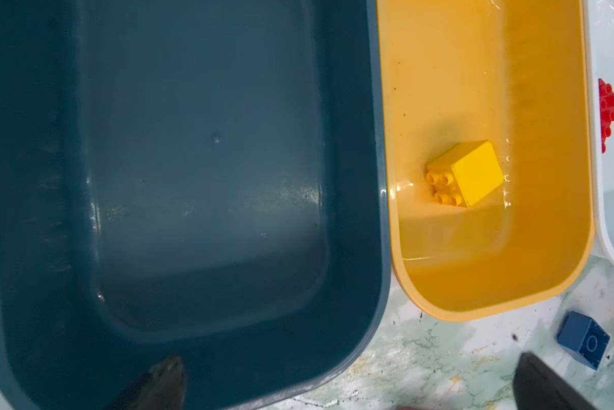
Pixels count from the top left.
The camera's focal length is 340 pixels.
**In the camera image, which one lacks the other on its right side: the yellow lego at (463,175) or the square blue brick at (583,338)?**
The square blue brick

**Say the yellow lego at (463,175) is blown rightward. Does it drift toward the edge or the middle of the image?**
The edge

